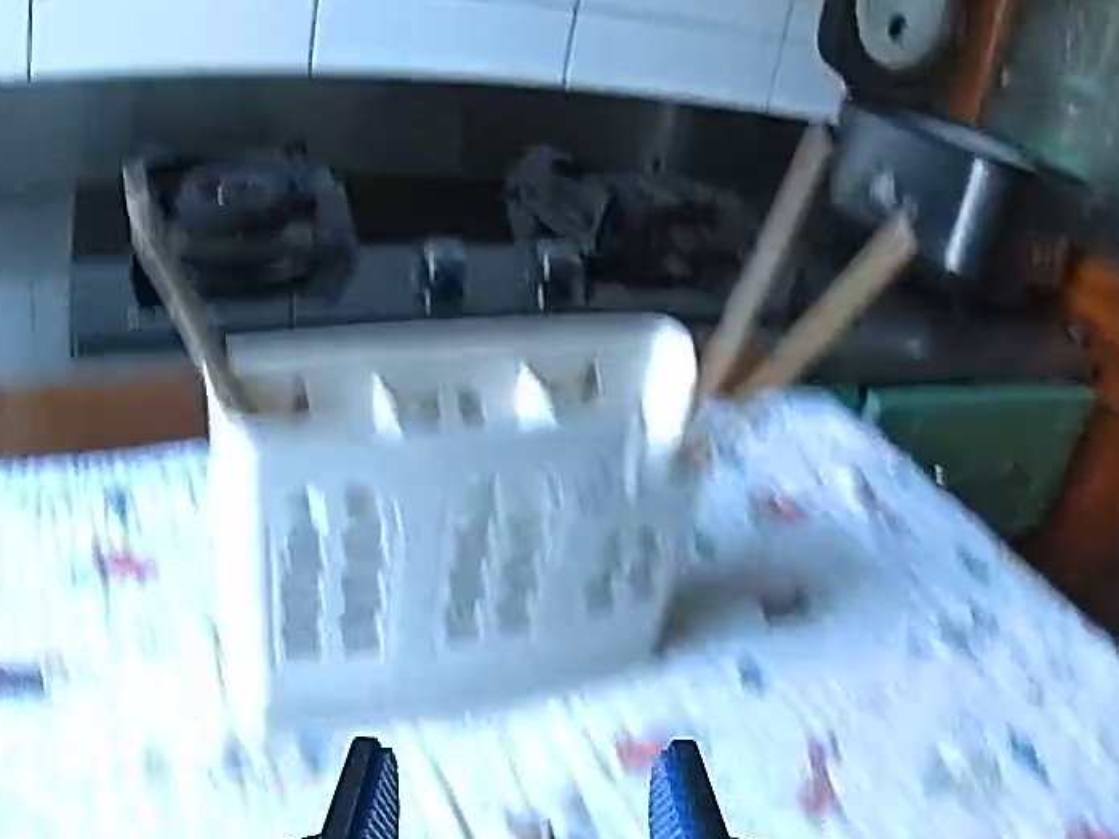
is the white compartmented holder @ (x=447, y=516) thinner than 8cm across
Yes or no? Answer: no
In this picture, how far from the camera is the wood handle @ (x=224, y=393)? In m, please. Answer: 0.291m
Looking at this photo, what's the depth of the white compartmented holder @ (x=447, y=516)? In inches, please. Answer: 13.6in
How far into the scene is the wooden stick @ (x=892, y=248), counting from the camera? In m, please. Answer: 0.306m
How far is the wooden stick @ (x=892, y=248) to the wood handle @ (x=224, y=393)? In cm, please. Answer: 22.1cm
